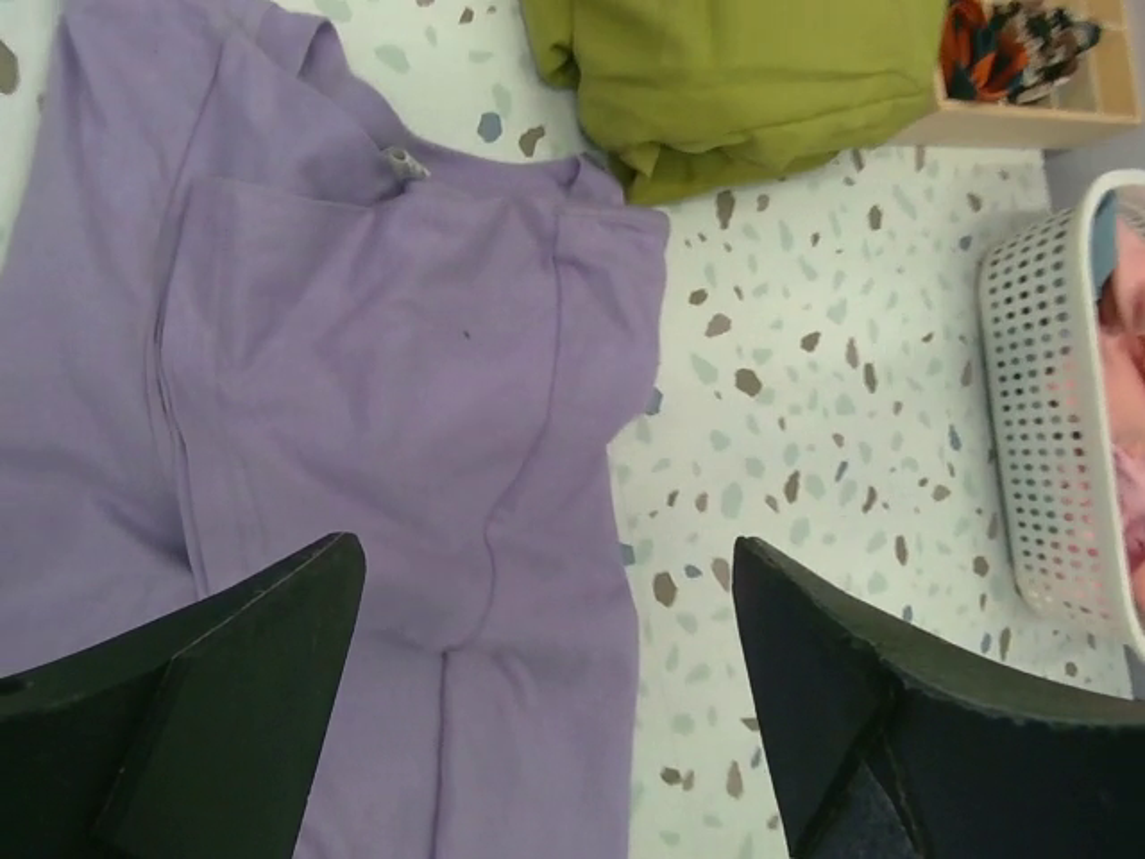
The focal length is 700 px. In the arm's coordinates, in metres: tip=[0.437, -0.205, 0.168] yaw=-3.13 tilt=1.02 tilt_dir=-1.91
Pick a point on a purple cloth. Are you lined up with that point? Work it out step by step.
Purple cloth: pixel (272, 344)
Going straight down, the gripper lands at: (366, 523)
Gap right in the image ≈ -0.038 m
Gap up in the image ≈ 0.070 m
Image right, in the arm's axes = (cos(yaw), sin(yaw)) = (cos(-3.13), sin(-3.13)) = (-1.000, -0.012)
Image up, in the arm's axes = (-sin(yaw), cos(yaw)) = (0.012, -1.000)
Move = gap right × image right + gap up × image up = -0.038 × (-1.000, -0.012) + 0.070 × (0.012, -1.000) = (0.039, -0.070) m
Target = tip + move = (0.437, -0.205) + (0.039, -0.070) = (0.476, -0.275) m
Distance to move = √(0.039² + (-0.070)²) = 0.080 m
Lined up (within 0.02 m)? 0.080 ≥ 0.02, so no
